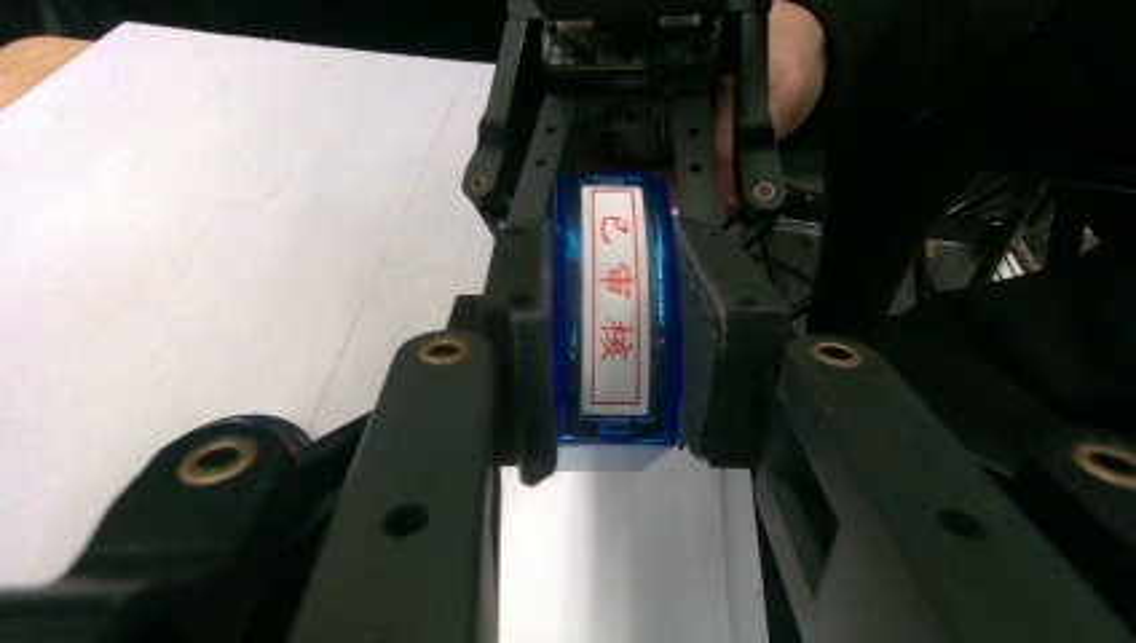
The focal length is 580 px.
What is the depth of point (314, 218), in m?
0.35
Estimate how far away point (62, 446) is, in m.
0.25
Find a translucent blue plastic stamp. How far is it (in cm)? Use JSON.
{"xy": [617, 363], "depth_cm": 10.9}
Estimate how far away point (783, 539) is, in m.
0.08
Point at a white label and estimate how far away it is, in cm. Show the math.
Pixel: (612, 261)
Edge pixels: (616, 186), (616, 413)
Apparent size = 413 - 186 = 227 px
Actual size ~ 4.6 cm
Distance from the camera = focal length * actual size / apparent size = 580 * 4.6 / 227 = 11.8 cm
